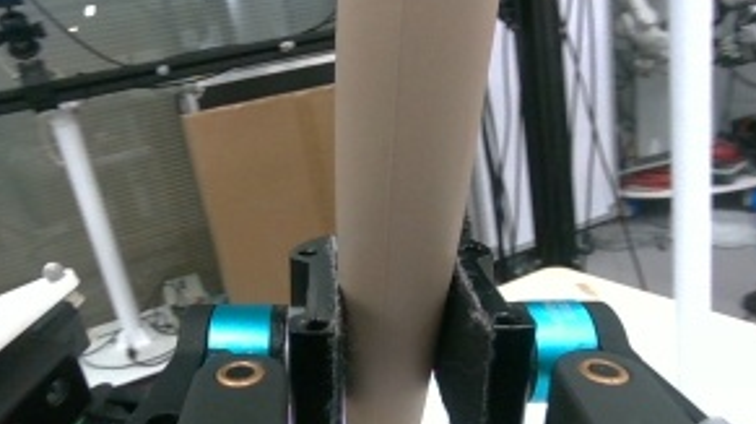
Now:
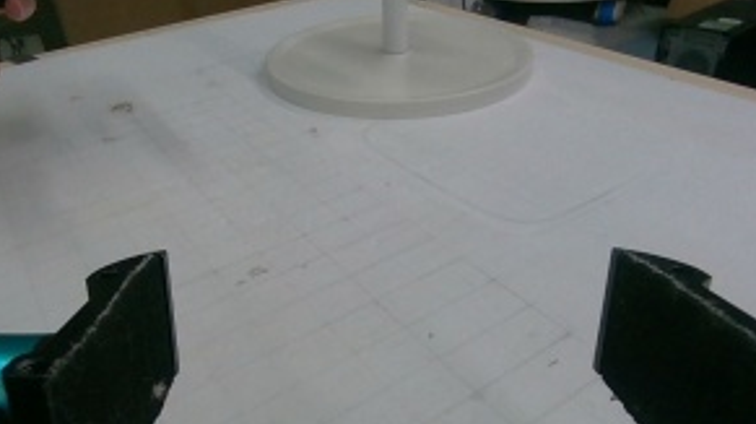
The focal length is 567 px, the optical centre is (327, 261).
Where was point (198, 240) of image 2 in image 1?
out of view
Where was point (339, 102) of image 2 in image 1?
out of view
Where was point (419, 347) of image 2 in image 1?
out of view
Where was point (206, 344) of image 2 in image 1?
out of view
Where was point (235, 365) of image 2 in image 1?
out of view
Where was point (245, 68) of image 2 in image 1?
out of view
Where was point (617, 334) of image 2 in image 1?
on the gripper
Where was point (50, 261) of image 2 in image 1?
out of view
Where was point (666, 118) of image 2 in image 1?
out of view
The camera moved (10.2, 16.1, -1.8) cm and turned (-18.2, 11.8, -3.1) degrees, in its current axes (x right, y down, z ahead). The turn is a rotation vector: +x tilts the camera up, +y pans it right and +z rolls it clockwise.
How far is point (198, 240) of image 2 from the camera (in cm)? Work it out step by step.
In image 1: out of view, so can't triangulate
Depth by eye ≈ 27.7 cm
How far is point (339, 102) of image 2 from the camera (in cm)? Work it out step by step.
In image 1: out of view, so can't triangulate
Depth by eye ≈ 38.1 cm
